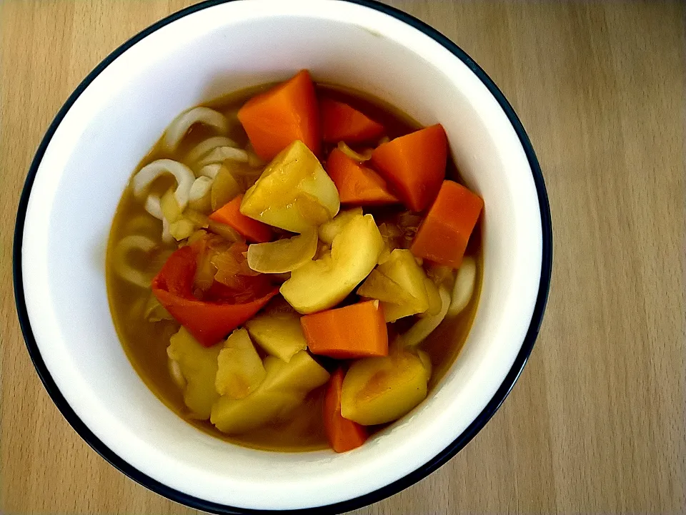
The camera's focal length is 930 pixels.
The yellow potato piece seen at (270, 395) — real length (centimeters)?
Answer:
3.8 centimeters.
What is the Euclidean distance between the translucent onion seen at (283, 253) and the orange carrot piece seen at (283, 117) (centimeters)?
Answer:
4.7 centimeters.
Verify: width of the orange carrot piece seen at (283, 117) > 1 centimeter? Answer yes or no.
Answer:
Yes.
